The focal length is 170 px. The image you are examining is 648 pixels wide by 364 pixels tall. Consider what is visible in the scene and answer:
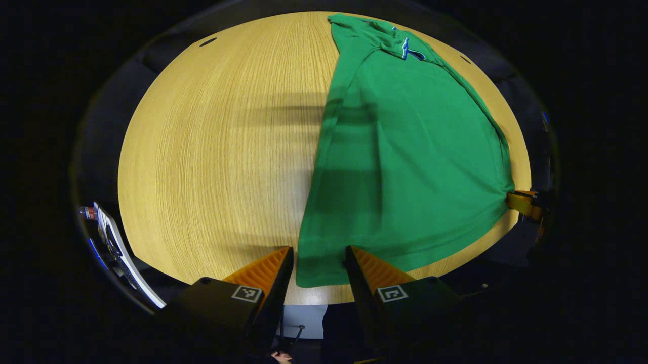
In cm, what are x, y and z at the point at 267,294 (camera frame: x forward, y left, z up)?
(6.8, 3.1, -7.1)

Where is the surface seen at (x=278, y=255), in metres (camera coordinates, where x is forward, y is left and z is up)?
(0.118, 0.036, -0.065)

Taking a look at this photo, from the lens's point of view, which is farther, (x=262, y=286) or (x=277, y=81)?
(x=277, y=81)

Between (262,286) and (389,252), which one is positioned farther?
(389,252)

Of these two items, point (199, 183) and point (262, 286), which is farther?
point (199, 183)

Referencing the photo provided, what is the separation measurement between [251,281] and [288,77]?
0.736 feet

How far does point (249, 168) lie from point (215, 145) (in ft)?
0.186

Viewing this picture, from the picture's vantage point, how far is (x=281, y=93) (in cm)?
14.7

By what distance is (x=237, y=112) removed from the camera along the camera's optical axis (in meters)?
0.146

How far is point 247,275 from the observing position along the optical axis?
85 millimetres

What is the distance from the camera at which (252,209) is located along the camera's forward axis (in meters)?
0.147

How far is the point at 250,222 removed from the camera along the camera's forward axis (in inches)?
5.78

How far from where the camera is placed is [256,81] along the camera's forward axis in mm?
146

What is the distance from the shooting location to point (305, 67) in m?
0.148

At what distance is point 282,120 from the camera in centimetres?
14.7

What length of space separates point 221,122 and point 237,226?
133mm

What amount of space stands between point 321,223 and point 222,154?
0.132 metres

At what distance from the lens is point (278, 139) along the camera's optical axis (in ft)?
0.483

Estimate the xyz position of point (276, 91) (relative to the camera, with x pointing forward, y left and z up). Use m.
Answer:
(0.147, 0.052, 0.119)

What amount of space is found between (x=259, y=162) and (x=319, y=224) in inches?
3.50
